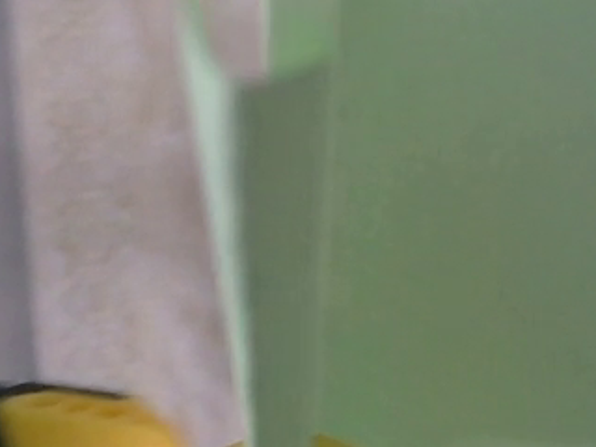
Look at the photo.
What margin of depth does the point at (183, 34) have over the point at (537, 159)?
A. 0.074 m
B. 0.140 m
B.
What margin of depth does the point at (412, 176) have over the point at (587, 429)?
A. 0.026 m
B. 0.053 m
A.
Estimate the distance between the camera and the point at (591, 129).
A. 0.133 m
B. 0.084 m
A.
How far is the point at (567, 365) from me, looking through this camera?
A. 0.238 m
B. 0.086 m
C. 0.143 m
C.
